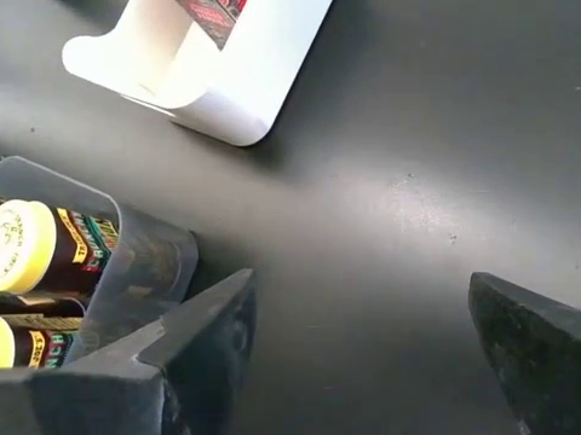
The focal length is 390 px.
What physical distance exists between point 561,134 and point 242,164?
0.217 metres

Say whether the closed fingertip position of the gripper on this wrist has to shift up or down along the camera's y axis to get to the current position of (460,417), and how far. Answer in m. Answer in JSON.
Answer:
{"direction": "down", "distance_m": 0.092}

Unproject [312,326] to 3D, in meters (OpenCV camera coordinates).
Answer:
(0.015, 0.072, 0.256)

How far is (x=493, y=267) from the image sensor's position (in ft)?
0.711

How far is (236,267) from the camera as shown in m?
0.291

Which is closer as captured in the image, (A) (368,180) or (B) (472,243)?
(B) (472,243)

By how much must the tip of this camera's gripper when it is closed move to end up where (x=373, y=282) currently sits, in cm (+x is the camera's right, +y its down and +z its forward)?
(3.2, 2.2, 13.8)

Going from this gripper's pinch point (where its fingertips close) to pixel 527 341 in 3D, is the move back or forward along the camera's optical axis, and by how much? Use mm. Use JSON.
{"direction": "back", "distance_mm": 31}

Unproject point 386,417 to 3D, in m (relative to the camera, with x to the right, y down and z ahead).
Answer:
(0.057, 0.118, 0.224)

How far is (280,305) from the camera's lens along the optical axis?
0.270 meters

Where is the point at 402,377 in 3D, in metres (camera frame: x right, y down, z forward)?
(0.066, 0.095, 0.225)

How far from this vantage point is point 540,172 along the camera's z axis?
0.217 meters

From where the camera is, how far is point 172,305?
11.52 inches

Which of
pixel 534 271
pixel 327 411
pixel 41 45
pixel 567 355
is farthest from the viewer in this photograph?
pixel 41 45

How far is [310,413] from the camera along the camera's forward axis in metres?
0.244

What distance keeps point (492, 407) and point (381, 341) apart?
0.069 metres

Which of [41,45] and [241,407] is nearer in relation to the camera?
[241,407]

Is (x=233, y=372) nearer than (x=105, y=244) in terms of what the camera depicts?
Yes

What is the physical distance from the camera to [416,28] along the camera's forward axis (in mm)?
272

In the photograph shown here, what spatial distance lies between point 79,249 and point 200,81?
6.98 inches

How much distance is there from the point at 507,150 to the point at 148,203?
0.911ft

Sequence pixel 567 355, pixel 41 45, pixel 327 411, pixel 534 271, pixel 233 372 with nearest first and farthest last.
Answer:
pixel 567 355, pixel 233 372, pixel 534 271, pixel 327 411, pixel 41 45

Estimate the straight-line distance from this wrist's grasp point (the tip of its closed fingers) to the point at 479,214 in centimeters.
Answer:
15.3

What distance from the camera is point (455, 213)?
23.3cm

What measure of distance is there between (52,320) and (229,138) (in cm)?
16.4

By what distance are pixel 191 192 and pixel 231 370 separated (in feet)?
0.826

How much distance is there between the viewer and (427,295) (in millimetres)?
229
